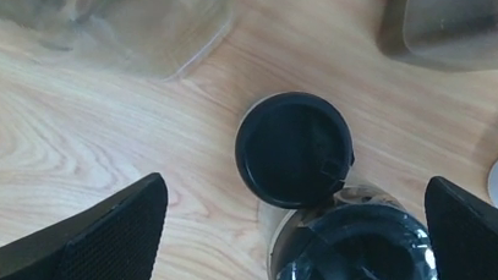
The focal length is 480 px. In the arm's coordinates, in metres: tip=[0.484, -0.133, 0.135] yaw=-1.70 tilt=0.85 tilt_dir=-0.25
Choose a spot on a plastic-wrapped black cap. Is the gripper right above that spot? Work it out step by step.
Plastic-wrapped black cap: pixel (294, 142)
Where the gripper would land: (287, 184)
Offset right in the picture ≈ 0.002 m
Offset up in the picture ≈ 0.015 m
Picture right, in the arm's axes = (cos(yaw), sin(yaw)) = (cos(-1.70), sin(-1.70)) = (-0.129, -0.992)
Picture up, in the arm's axes = (-sin(yaw), cos(yaw)) = (0.992, -0.129)
Move = offset right · picture right + offset up · picture up = 0.002 · (-0.129, -0.992) + 0.015 · (0.992, -0.129) = (0.015, -0.004) m
Goal = tip + move = (0.484, -0.133) + (0.015, -0.004) = (0.499, -0.137) m
Distance to move = √(0.015² + (-0.004)²) = 0.016 m
Lined up (within 0.02 m)? 0.016 < 0.02, so yes
